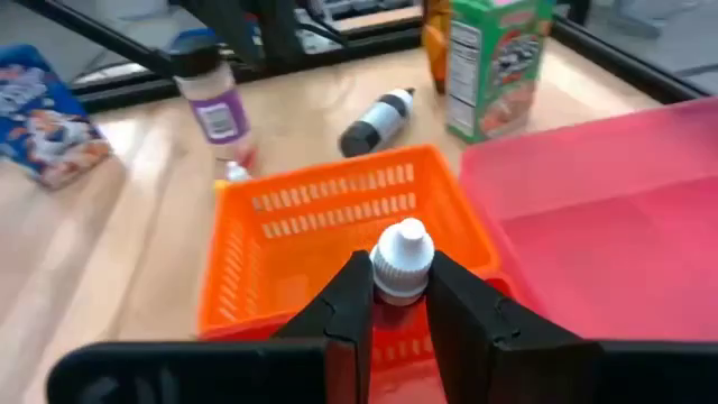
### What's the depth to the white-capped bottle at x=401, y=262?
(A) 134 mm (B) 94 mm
B

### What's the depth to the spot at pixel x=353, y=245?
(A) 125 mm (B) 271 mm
B

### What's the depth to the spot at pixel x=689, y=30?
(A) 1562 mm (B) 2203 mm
B

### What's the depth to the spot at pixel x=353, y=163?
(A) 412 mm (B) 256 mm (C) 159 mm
B

